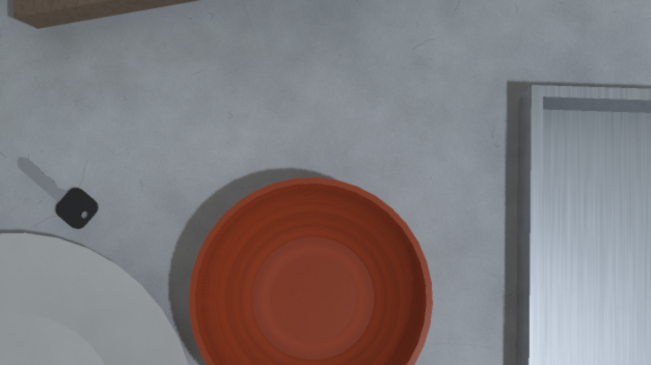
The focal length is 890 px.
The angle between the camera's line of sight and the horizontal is 83 degrees.
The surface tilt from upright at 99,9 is 0 degrees.
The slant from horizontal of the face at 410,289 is 61 degrees.
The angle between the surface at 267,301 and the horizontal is 3 degrees.
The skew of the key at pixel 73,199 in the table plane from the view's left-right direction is 40 degrees.
